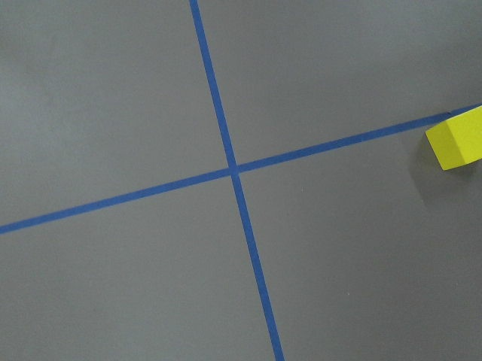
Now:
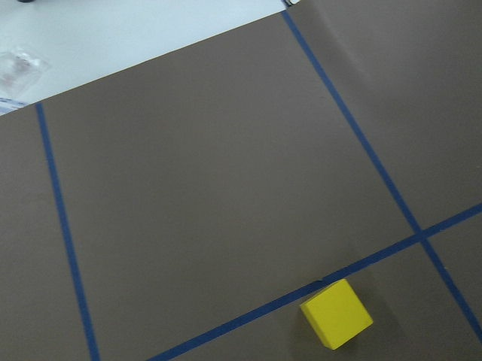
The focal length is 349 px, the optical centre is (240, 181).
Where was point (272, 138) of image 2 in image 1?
out of view
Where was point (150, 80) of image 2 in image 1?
out of view
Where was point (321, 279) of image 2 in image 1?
[450, 111]
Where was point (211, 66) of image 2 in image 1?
out of view
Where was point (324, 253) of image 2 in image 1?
[459, 88]
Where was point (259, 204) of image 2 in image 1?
[400, 32]
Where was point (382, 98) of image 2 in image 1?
out of view
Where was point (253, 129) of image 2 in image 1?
out of view
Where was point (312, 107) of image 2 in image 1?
out of view
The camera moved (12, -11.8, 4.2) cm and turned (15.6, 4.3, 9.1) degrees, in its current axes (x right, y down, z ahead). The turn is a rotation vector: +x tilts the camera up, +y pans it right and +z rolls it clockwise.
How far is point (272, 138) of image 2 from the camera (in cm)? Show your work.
Match in image 1: out of view, so can't triangulate
Depth: about 47.9 cm
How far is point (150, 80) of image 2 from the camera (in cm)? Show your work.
Match in image 1: out of view, so can't triangulate
Depth: about 52.2 cm
